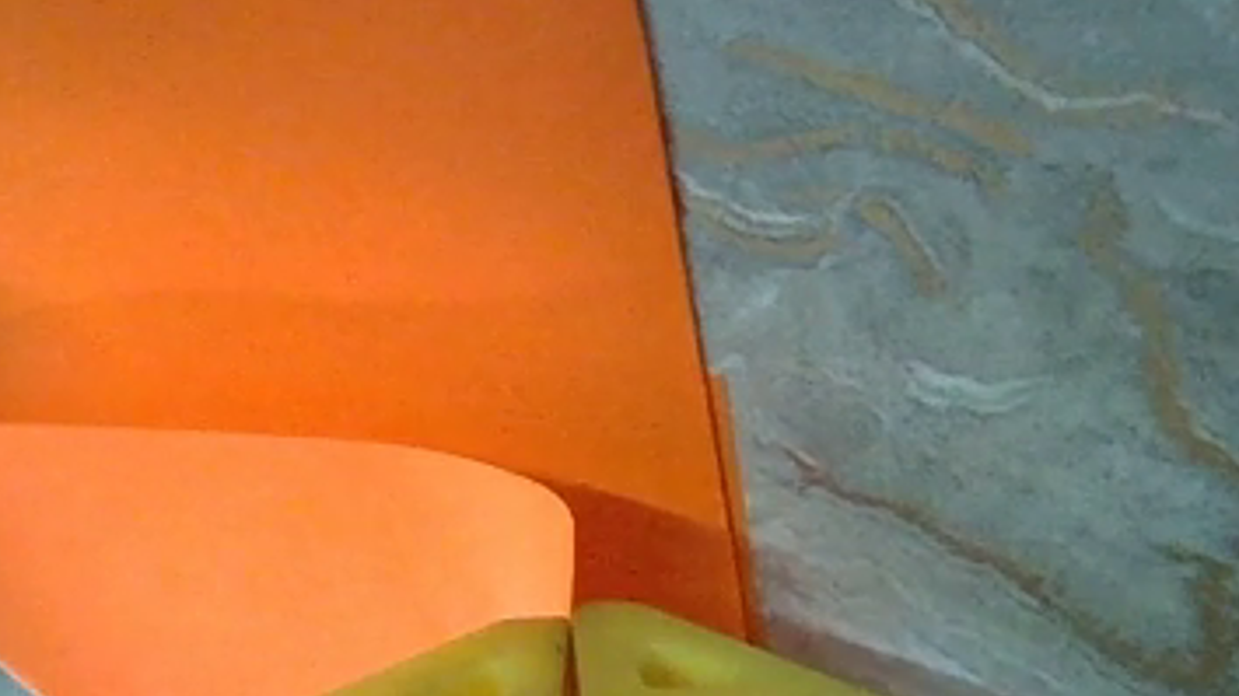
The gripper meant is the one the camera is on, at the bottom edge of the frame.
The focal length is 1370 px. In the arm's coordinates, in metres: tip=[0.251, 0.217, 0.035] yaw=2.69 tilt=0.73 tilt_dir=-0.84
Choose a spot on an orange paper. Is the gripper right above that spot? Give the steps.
Orange paper: at (183, 78)
Where the gripper would land: (732, 563)
Offset right in the image ≈ -0.052 m
Offset up in the image ≈ 0.037 m
Image right, in the arm's axes = (cos(yaw), sin(yaw)) = (cos(2.69), sin(2.69)) = (-0.900, 0.436)
Image up, in the arm's axes = (-sin(yaw), cos(yaw)) = (-0.436, -0.900)
Move = offset right * image right + offset up * image up = -0.052 * (-0.900, 0.436) + 0.037 * (-0.436, -0.900) = (0.031, -0.056) m
Target = tip + move = (0.251, 0.217) + (0.031, -0.056) = (0.282, 0.161) m
Length of the move = sqrt(0.031^2 + (-0.056)^2) = 0.064 m
Lined up (within 0.02 m)? 0.064 >= 0.02, so no
